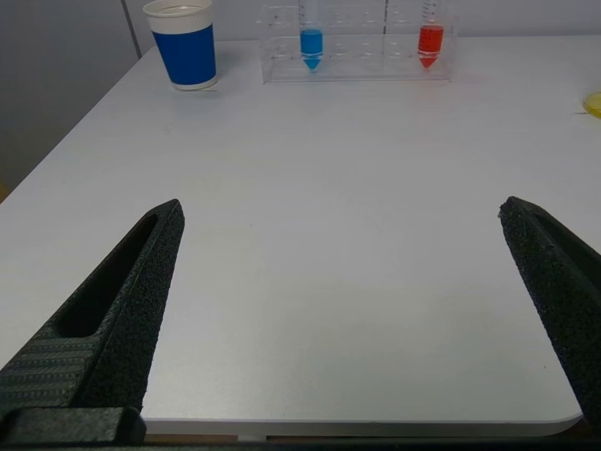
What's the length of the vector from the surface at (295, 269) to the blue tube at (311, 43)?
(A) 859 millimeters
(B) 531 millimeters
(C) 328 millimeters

(C) 328 millimeters

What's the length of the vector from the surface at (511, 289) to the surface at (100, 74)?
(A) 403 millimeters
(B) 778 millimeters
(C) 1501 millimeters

(B) 778 millimeters

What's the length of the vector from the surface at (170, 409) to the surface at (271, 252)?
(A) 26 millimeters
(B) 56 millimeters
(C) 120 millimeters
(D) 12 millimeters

(C) 120 millimeters

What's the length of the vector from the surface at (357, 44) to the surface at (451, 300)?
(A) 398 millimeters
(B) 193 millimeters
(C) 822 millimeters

(A) 398 millimeters

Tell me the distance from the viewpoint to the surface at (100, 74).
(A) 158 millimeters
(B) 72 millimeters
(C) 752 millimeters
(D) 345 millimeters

(C) 752 millimeters

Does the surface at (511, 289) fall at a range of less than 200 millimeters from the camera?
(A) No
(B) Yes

(A) No

